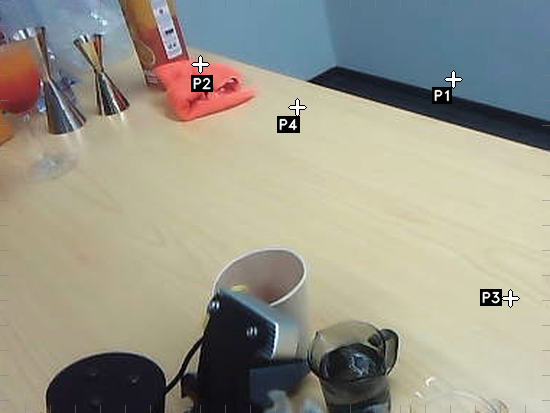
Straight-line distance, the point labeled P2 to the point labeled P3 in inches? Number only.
27.6

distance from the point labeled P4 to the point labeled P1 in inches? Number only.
57.5

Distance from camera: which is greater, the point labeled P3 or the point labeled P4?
point labeled P4

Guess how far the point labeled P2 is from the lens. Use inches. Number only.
43.2

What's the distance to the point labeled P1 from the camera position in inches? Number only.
89.7

